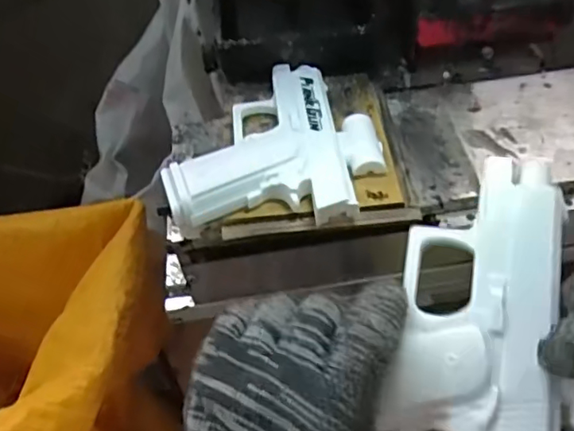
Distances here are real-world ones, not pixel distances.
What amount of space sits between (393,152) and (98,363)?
0.943ft

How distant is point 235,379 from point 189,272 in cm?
14.1

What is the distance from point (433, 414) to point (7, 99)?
1.176 metres

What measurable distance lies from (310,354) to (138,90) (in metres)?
0.646

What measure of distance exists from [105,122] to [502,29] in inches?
22.26

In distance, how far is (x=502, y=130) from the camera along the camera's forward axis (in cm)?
37.5

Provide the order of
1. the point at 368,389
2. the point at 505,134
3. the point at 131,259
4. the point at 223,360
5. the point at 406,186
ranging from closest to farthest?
1. the point at 368,389
2. the point at 223,360
3. the point at 406,186
4. the point at 505,134
5. the point at 131,259

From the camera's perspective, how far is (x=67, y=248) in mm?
590

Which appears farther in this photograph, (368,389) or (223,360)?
(223,360)

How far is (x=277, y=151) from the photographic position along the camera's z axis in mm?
330

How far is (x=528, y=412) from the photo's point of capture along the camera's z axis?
0.709 feet

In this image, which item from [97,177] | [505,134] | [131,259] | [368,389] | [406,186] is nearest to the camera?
[368,389]

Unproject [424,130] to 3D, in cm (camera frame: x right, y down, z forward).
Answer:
(9.3, -5.7, 38.0)

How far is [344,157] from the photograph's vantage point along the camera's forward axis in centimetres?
33.8

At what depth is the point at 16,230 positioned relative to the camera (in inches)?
22.45

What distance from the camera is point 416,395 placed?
0.743ft

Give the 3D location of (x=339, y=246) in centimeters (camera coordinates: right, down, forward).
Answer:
(4.3, 2.5, 45.8)

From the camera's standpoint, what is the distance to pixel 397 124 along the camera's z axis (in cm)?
38.6

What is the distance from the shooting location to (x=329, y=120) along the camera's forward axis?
351mm

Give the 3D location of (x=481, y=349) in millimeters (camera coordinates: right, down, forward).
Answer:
(78, 54, 225)

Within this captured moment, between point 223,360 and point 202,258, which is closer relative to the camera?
point 223,360

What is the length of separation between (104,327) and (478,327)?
339 millimetres

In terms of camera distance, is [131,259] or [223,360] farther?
[131,259]
